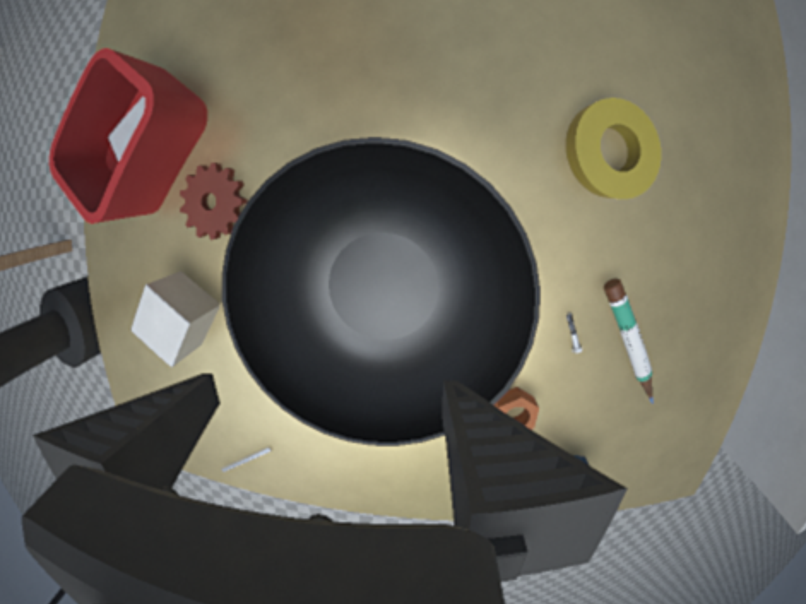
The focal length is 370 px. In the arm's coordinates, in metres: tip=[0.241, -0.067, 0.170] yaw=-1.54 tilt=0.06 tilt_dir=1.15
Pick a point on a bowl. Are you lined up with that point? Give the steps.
Bowl: at (379, 290)
Where the gripper would land: (369, 303)
Gap right in the image ≈ 0.006 m
Gap up in the image ≈ 0.009 m
Image right, in the arm's axes = (cos(yaw), sin(yaw)) = (cos(-1.54), sin(-1.54)) = (0.031, -1.000)
Image up, in the arm's axes = (-sin(yaw), cos(yaw)) = (1.000, 0.031)
Move = gap right × image right + gap up × image up = 0.006 × (0.031, -1.000) + 0.009 × (1.000, 0.031) = (0.009, -0.006) m
Goal = tip + move = (0.241, -0.067) + (0.009, -0.006) = (0.250, -0.073) m
Distance to move = √(0.009² + (-0.006)²) = 0.011 m
Lined up (within 0.02 m)? 0.011 < 0.02, so yes
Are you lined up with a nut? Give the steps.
Nut: at (521, 399)
Where the gripper would land: (369, 303)
Gap right in the image ≈ 0.108 m
Gap up in the image ≈ -0.070 m
Image right, in the arm's axes = (cos(yaw), sin(yaw)) = (cos(-1.54), sin(-1.54)) = (0.031, -1.000)
Image up, in the arm's axes = (-sin(yaw), cos(yaw)) = (1.000, 0.031)
Move = gap right × image right + gap up × image up = 0.108 × (0.031, -1.000) + (-0.070) × (1.000, 0.031) = (-0.067, -0.110) m
Goal = tip + move = (0.241, -0.067) + (-0.067, -0.110) = (0.174, -0.177) m
Distance to move = √((-0.067)² + (-0.110)²) = 0.129 m
Lined up (within 0.02 m)? 0.129 ≥ 0.02, so no
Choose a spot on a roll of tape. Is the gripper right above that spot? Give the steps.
Roll of tape: at (635, 142)
Where the gripper would land: (369, 303)
Gap right in the image ≈ 0.184 m
Gap up in the image ≈ 0.112 m
Image right, in the arm's axes = (cos(yaw), sin(yaw)) = (cos(-1.54), sin(-1.54)) = (0.031, -1.000)
Image up, in the arm's axes = (-sin(yaw), cos(yaw)) = (1.000, 0.031)
Move = gap right × image right + gap up × image up = 0.184 × (0.031, -1.000) + 0.112 × (1.000, 0.031) = (0.118, -0.181) m
Goal = tip + move = (0.241, -0.067) + (0.118, -0.181) = (0.359, -0.248) m
Distance to move = √(0.118² + (-0.181)²) = 0.216 m
Lined up (within 0.02 m)? 0.216 ≥ 0.02, so no
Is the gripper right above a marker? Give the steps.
Marker: at (630, 332)
Where the gripper would land: (369, 303)
Gap right in the image ≈ 0.190 m
Gap up in the image ≈ -0.023 m
Image right, in the arm's axes = (cos(yaw), sin(yaw)) = (cos(-1.54), sin(-1.54)) = (0.031, -1.000)
Image up, in the arm's axes = (-sin(yaw), cos(yaw)) = (1.000, 0.031)
Move = gap right × image right + gap up × image up = 0.190 × (0.031, -1.000) + (-0.023) × (1.000, 0.031) = (-0.017, -0.191) m
Goal = tip + move = (0.241, -0.067) + (-0.017, -0.191) = (0.224, -0.258) m
Distance to move = √((-0.017)² + (-0.191)²) = 0.192 m
Lined up (within 0.02 m)? 0.192 ≥ 0.02, so no
